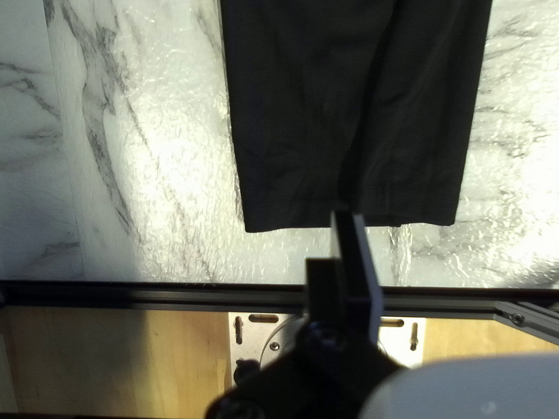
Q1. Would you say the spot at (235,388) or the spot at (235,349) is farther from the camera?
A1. the spot at (235,349)

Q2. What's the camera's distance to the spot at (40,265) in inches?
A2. about 20.8 inches

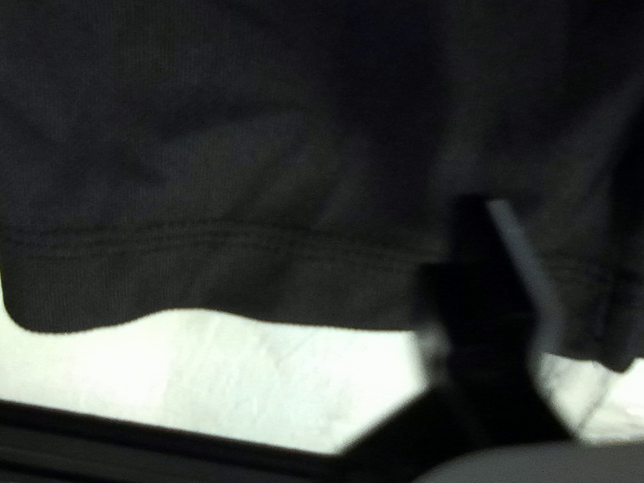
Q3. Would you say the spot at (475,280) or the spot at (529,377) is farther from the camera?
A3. the spot at (475,280)

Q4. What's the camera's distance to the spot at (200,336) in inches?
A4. about 8.4 inches

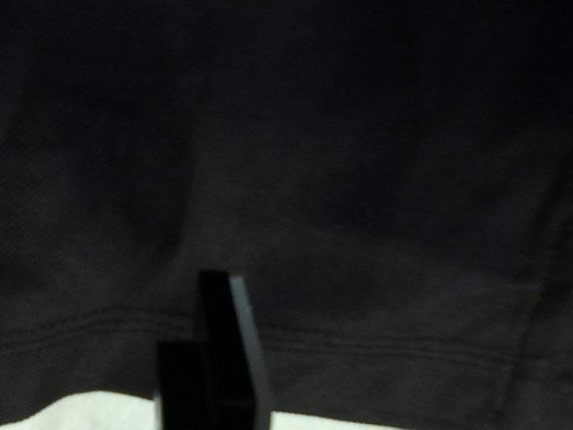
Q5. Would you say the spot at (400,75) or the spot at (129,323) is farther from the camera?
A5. the spot at (129,323)

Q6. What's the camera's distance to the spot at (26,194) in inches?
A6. about 6.0 inches

